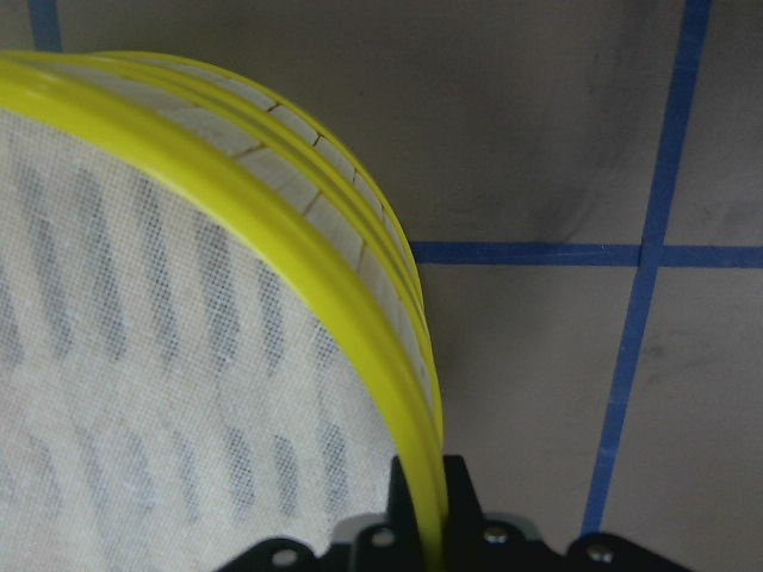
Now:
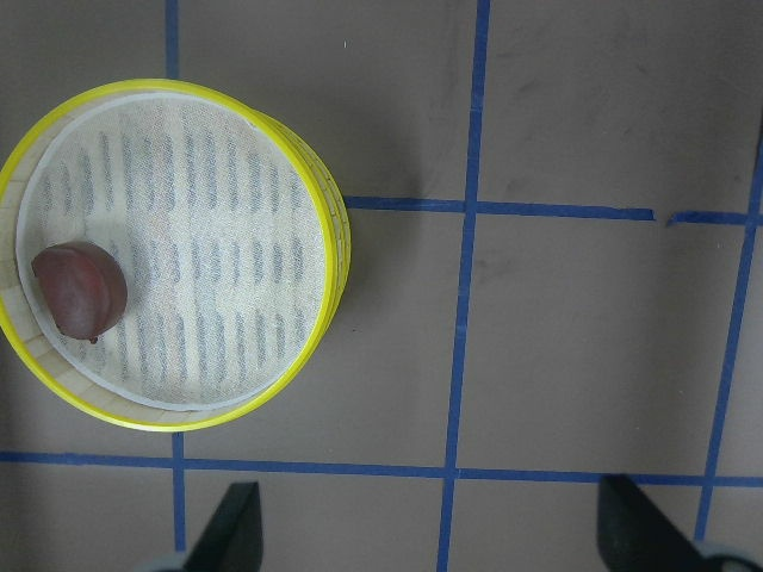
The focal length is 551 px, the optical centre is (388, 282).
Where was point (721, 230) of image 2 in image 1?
out of view
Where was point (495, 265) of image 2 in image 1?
[680, 353]
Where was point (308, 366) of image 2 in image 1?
hidden
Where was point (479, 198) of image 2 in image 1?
[668, 240]
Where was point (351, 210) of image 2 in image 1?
[425, 267]
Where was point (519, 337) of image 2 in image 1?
[701, 461]
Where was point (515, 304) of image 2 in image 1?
[704, 412]
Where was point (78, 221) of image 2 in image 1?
out of view
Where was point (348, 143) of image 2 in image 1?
[422, 140]
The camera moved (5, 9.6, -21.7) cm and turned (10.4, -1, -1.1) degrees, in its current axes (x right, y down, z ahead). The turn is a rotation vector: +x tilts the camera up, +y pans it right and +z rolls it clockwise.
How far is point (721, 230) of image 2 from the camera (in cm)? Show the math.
Match in image 1: out of view, so can't triangulate
Depth ≈ 45.6 cm
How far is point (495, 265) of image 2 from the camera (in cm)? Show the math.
Match in image 1: (680, 353)
Lens distortion: small
Corrected for the turn = (680, 353) rotated by (-10.4, 1, 1.1) degrees = (703, 466)
Disparity in x = 703 - 495 = 208 px
Pixels from centre = 703 - 388 = 315 px
Depth = (focal length · move right - pixels from centre · move ahead) / disparity = (551 · 5 - 315 · (-21.7)) / 208 = (2755 - (-6835.5)) / 208 = 9590.5 / 208 = 46.1 cm
